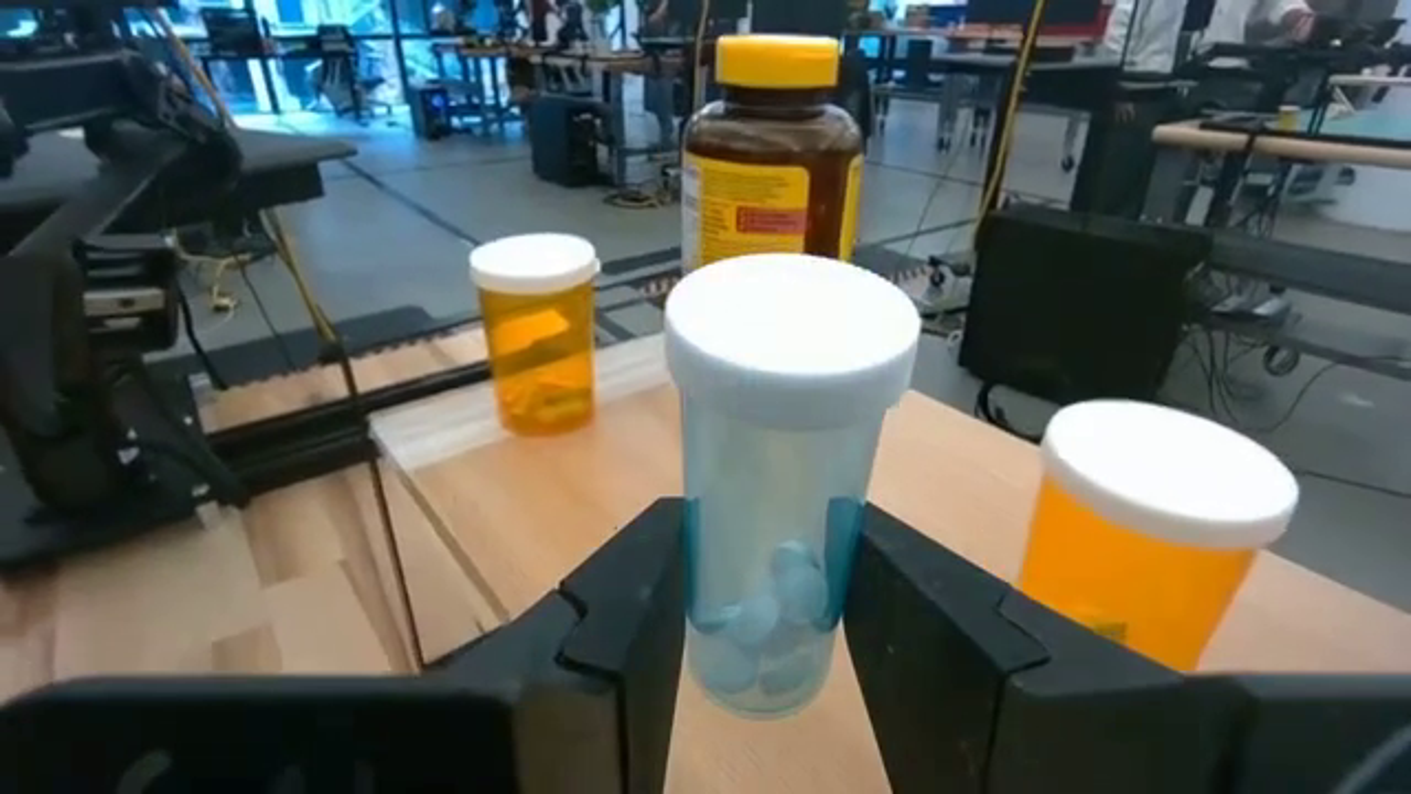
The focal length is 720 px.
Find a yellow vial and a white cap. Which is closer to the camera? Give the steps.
Yellow vial: pixel (532, 267), depth ~ 24.9 cm
White cap: pixel (790, 327), depth ~ 7.8 cm
Comparison: 7.8 < 24.9
Closer: white cap
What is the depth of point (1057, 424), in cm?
15.9
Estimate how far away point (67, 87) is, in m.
0.433
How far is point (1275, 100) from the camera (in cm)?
245.9
